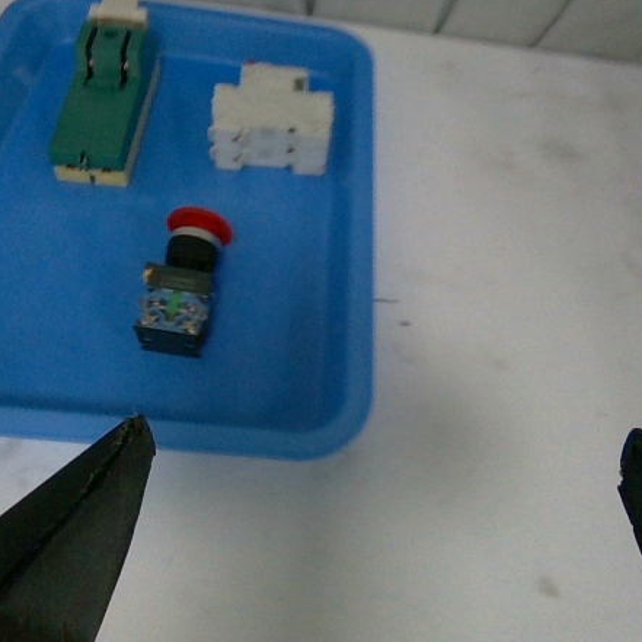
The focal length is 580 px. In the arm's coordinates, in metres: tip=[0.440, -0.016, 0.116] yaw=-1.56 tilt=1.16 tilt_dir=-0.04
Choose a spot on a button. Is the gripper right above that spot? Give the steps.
Button: pixel (182, 283)
Where the gripper would land: (279, 604)
Offset right in the image ≈ -0.062 m
Offset up in the image ≈ 0.141 m
Image right, in the arm's axes = (cos(yaw), sin(yaw)) = (cos(-1.56), sin(-1.56)) = (0.011, -1.000)
Image up, in the arm's axes = (-sin(yaw), cos(yaw)) = (1.000, 0.011)
Move = offset right * image right + offset up * image up = -0.062 * (0.011, -1.000) + 0.141 * (1.000, 0.011) = (0.140, 0.064) m
New position = tip + move = (0.440, -0.016) + (0.140, 0.064) = (0.580, 0.048) m
Length of the move = sqrt(0.140^2 + 0.064^2) = 0.154 m
Lined up (within 0.02 m)? 0.154 >= 0.02, so no
